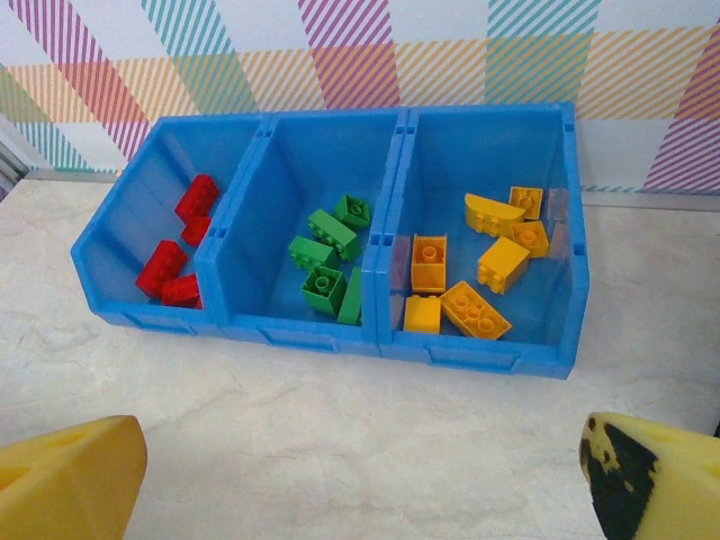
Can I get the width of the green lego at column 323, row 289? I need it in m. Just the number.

0.039

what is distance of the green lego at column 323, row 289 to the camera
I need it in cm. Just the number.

43.0

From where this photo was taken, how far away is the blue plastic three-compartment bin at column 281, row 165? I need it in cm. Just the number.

49.2

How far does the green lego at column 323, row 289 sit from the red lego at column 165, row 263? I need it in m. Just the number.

0.202

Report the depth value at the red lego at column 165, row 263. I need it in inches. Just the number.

19.9

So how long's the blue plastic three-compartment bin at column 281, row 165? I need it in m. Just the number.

0.454

